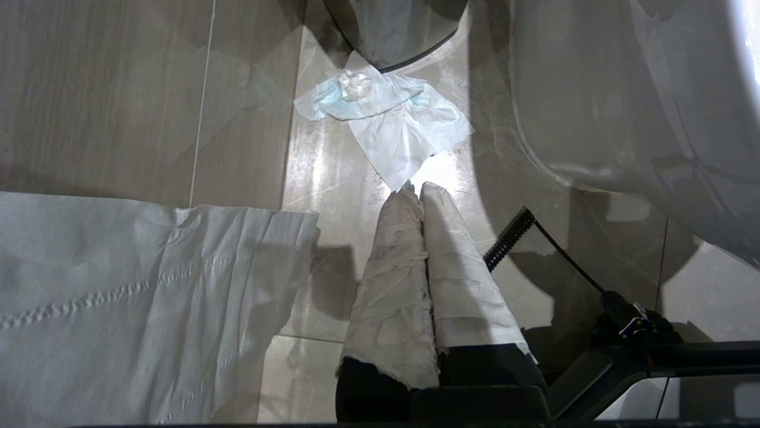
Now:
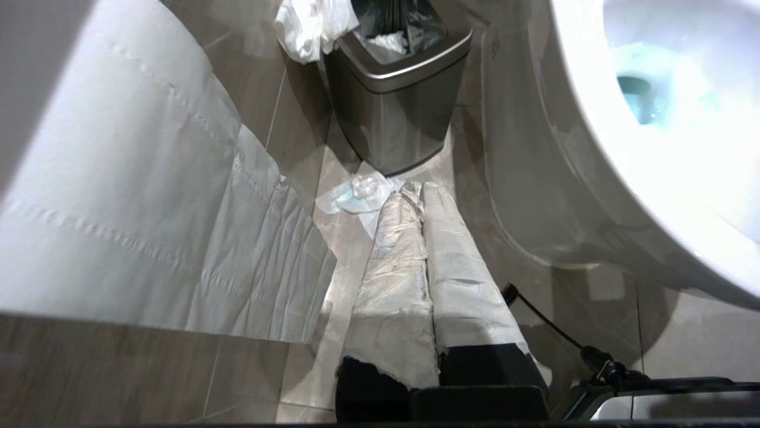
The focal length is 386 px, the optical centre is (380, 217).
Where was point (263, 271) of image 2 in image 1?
[175, 372]
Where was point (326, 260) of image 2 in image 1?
[301, 231]
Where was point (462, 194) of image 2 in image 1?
[478, 96]
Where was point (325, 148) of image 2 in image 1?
[303, 31]
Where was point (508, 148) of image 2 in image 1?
[548, 39]
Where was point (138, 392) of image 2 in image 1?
out of view
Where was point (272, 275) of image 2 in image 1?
[199, 352]
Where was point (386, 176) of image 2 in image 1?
[382, 71]
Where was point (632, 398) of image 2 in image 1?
[666, 380]
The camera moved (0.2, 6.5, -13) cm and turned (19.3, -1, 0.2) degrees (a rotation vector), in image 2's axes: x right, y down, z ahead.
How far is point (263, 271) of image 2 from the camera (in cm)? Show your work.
Same point in image 1: (175, 372)
Lens distortion: small
With the camera's turn undone = (175, 372) rotated by (-19.3, 1, -0.2) degrees = (138, 553)
Parallax in y = 553 − 271 = 282 px
Pixels from centre = 553 − 217 = 336 px
Depth = (focal length × move down − pixels from centre × move ahead) / parallax = (386 × 6.5 − 336 × (-13)) / 282 = (2509 − (-4368)) / 282 = 6877 / 282 = 24.4 cm
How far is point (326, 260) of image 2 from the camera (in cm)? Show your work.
Same point in image 1: (301, 231)
Lens distortion: small
With the camera's turn undone = (301, 231) rotated by (-19.3, 1, -0.2) degrees = (303, 368)
Parallax in y = 368 − 260 = 108 px
Pixels from centre = 368 − 217 = 151 px
Depth = (focal length × move down − pixels from centre × move ahead) / parallax = (386 × 6.5 − 151 × (-13)) / 108 = (2509 − (-1963)) / 108 = 4472 / 108 = 41.4 cm
